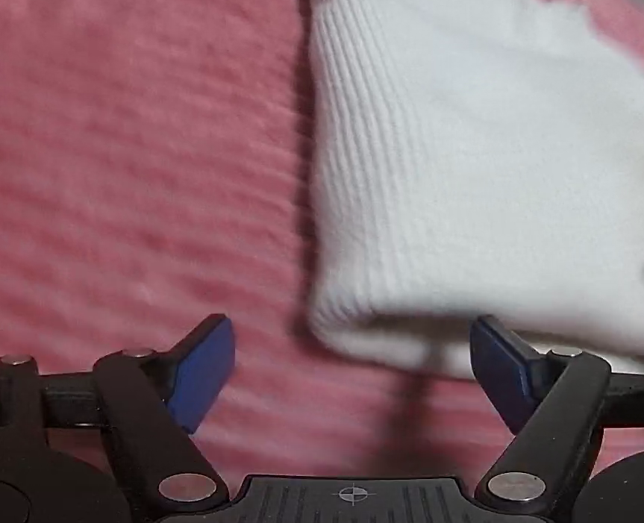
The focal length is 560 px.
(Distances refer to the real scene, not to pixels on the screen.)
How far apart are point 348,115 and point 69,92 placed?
10.9 centimetres

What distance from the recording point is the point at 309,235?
0.203m

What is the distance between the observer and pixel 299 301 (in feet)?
0.620

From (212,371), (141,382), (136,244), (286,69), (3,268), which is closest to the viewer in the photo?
(141,382)

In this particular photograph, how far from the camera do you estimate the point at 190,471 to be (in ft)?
0.231

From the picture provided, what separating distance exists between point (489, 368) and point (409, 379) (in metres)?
0.061

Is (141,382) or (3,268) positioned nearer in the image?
(141,382)

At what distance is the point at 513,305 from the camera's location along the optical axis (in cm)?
16.2

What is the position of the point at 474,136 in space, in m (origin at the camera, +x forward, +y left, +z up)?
(0.198, -0.057, 0.045)

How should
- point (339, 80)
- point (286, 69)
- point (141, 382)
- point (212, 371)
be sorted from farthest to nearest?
point (286, 69) > point (339, 80) > point (212, 371) > point (141, 382)

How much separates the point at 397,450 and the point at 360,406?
0.019m

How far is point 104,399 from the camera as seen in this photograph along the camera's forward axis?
0.088 meters

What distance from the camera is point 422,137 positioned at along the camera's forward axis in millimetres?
186

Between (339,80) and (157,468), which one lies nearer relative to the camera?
(157,468)

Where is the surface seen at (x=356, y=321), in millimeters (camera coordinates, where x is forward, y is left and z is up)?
(164, -10, -18)

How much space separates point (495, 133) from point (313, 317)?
0.103 m

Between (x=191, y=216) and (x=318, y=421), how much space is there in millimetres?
81

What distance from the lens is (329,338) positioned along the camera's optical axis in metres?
0.170

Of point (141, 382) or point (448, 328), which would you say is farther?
point (448, 328)

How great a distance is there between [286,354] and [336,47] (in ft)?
0.397

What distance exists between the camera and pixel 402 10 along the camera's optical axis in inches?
9.30

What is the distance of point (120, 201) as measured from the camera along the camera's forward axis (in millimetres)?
183

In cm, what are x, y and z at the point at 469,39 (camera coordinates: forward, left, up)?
(24.4, -7.0, 10.4)
